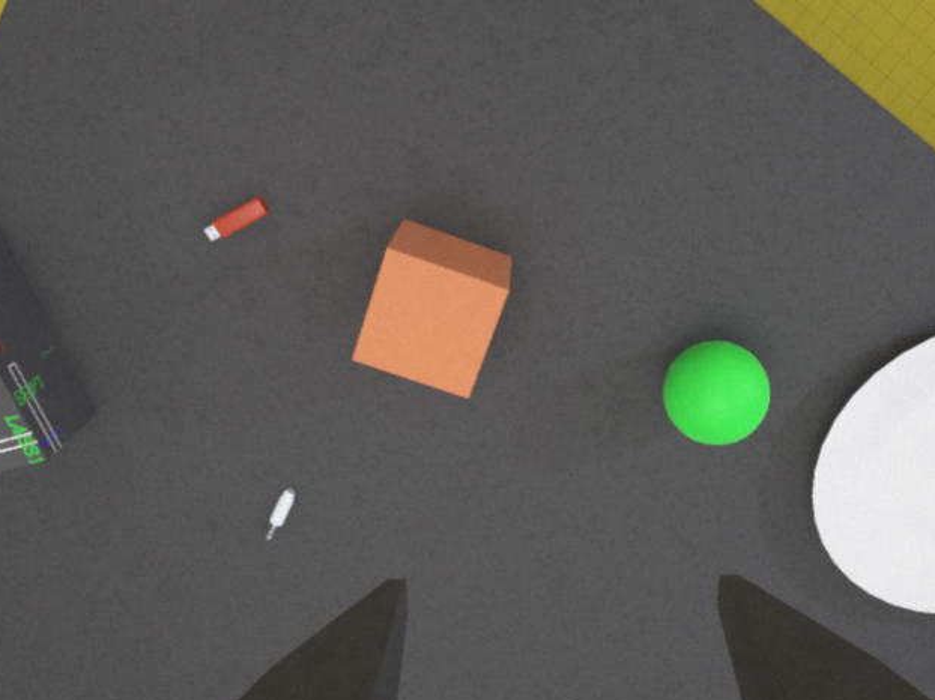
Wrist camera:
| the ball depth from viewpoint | 43.8 cm |
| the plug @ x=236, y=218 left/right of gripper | Left |
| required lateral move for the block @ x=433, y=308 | Left |
